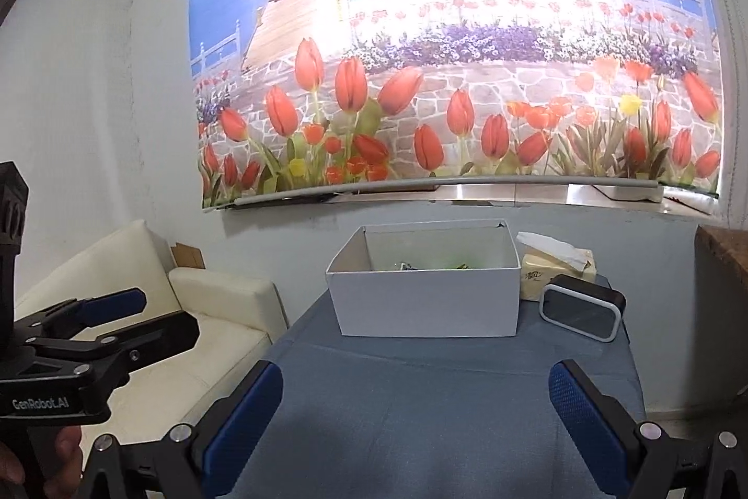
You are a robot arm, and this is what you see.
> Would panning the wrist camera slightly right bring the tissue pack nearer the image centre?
yes
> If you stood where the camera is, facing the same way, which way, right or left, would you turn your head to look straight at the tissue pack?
right
